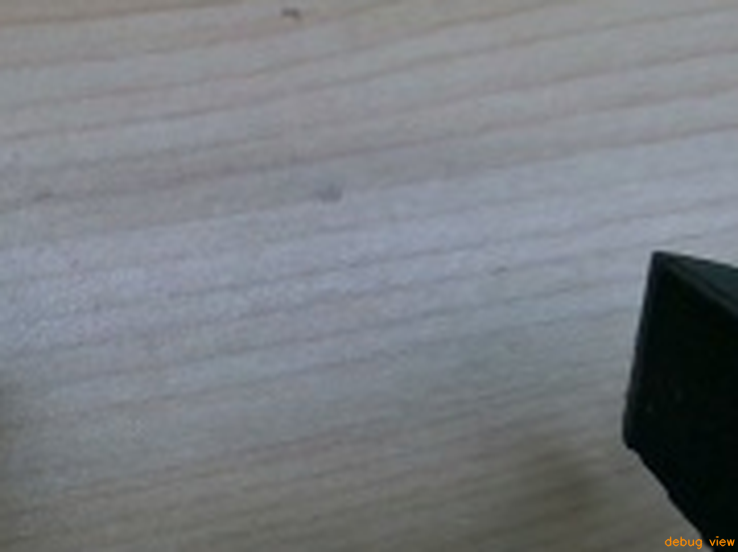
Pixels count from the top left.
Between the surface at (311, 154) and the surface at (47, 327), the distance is 4.3 cm.
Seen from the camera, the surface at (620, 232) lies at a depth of 12.8 cm.
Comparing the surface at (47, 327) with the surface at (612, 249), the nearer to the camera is the surface at (47, 327).
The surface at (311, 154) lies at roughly 12.3 cm from the camera.
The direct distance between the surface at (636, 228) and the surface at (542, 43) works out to 3.2 cm.
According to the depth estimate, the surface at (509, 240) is 12.4 cm from the camera.
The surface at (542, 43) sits 13.9 cm from the camera.
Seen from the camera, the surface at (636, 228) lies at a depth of 12.9 cm.
